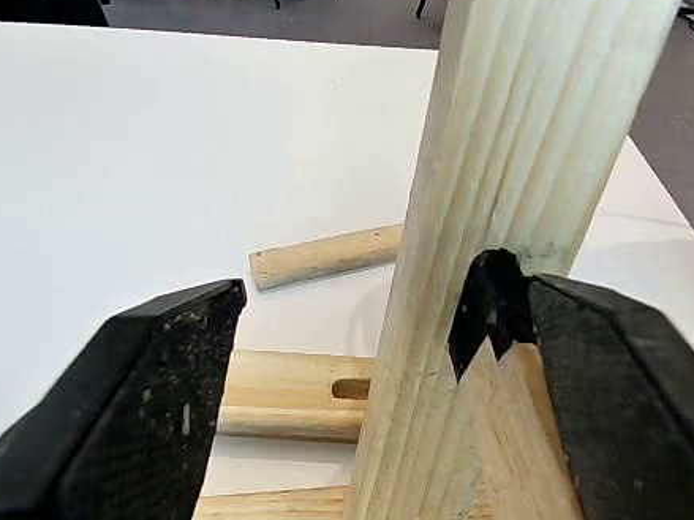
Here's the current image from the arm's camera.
> Depth check: is the point at (258,422) in front of the pale wooden bar at pixel (522,484) from the camera's point of view? Answer yes or no.
no
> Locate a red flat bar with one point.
I can't see the red flat bar here.
> How far is the point at (546,15) from me, looking through this camera? (in cm) Roughly is fine. Tell me briefly.
Roughly 9 centimetres from the viewpoint.
